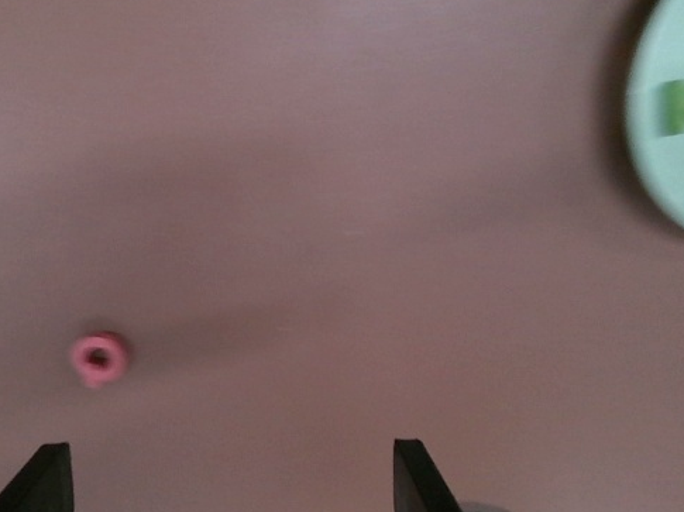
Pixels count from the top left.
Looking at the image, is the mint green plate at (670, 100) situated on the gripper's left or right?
right

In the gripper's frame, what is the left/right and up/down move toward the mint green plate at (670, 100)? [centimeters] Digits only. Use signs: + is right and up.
(24.8, 13.0)

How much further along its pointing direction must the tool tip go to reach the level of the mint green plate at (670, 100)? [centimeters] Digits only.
16.7

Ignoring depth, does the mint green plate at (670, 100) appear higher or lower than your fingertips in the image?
higher

